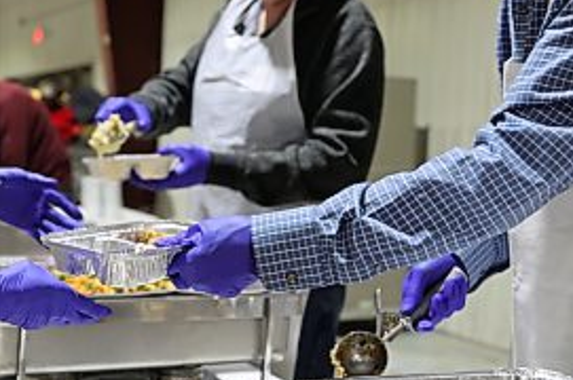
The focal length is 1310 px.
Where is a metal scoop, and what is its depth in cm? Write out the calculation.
Pixel: (373, 345)
Endpoints: (335, 374), (434, 288)
Size in the image = sqrt((434 - 335)^2 + (374 - 288)^2) = 131 px
Physical size: about 16.3 cm
Depth = focal length * physical size / size in the image = 1310 * 16.3 / 131 = 163.0 cm
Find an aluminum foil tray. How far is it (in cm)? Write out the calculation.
Pixel: (115, 252)
Endpoints: (51, 252), (176, 252)
Size in the image = 176 - 51 = 125 px
Physical size: about 15.1 cm
Depth = focal length * physical size / size in the image = 1310 * 15.1 / 125 = 158.2 cm
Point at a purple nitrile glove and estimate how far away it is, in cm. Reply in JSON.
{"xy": [15, 199], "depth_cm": 193.6}
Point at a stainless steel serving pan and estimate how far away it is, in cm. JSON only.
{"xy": [140, 334], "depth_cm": 173.1}
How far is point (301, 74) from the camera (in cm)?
226.1
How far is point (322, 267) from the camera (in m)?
1.41
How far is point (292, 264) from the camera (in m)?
1.42
